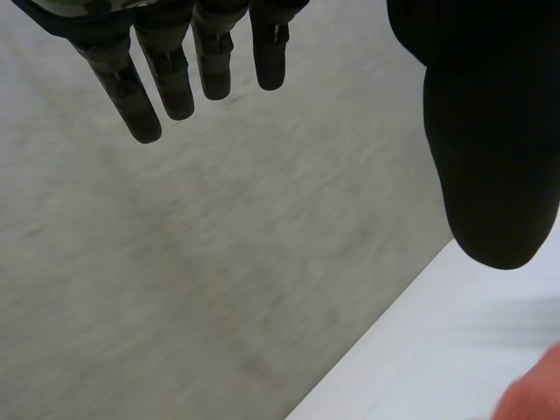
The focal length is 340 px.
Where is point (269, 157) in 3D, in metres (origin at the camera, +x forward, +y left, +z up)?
(0.740, 0.025, 0.118)

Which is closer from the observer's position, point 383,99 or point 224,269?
point 224,269

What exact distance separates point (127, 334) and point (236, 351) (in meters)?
0.182

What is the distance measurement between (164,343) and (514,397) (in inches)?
18.72

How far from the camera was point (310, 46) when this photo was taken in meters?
0.890

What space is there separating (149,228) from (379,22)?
921 mm

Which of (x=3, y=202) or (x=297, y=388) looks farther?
(x=297, y=388)

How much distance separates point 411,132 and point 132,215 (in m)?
0.751

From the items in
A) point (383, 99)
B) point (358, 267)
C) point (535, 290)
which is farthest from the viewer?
point (383, 99)

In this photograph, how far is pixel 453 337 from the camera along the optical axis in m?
0.496

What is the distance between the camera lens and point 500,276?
564mm

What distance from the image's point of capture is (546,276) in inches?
19.18

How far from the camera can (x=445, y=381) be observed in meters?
0.425

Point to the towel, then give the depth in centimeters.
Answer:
(534, 398), 25.2 centimeters

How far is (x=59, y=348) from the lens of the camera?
498mm

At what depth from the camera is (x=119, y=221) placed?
58.2 cm

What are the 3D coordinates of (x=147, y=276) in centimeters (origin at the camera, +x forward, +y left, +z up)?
(57.4, 22.4, -10.7)

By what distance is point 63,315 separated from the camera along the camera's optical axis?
511 mm
